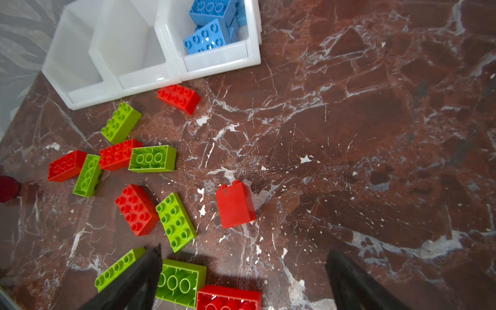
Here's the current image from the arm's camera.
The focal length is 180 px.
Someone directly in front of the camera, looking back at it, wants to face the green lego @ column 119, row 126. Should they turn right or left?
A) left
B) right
B
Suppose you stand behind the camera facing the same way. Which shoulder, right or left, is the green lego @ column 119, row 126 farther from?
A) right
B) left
A
